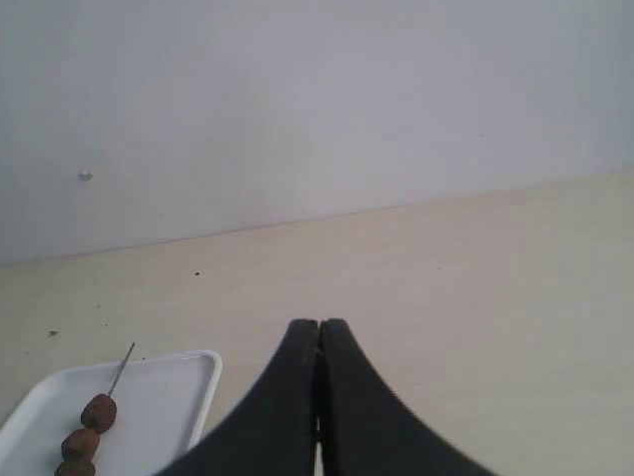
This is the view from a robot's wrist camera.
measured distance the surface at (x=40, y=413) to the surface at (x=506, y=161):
586 mm
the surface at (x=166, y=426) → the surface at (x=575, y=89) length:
570 mm
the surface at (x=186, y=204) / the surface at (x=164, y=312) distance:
200 mm
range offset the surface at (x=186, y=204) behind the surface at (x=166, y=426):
304 mm
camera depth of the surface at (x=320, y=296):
523 mm
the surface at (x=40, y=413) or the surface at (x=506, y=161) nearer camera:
the surface at (x=40, y=413)
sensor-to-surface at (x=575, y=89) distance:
589 mm
